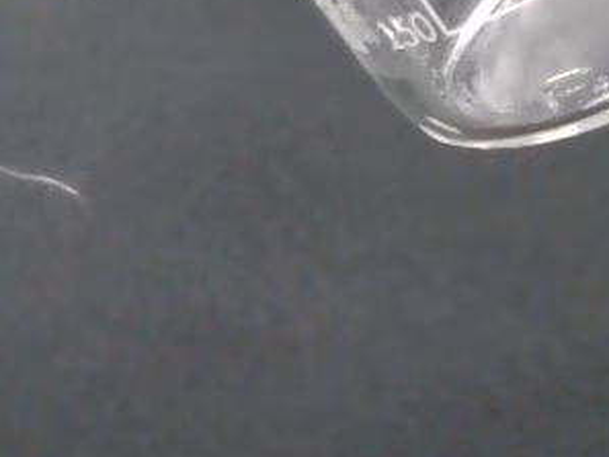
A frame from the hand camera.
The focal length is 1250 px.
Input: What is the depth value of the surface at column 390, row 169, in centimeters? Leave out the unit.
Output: 27.4
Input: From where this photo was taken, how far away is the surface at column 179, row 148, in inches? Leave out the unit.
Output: 11.8
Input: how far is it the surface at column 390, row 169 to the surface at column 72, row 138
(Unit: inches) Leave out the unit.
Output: 3.4
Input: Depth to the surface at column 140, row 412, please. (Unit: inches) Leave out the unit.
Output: 9.9
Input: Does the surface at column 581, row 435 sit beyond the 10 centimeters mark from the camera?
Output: yep
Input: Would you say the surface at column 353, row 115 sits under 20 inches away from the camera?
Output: yep
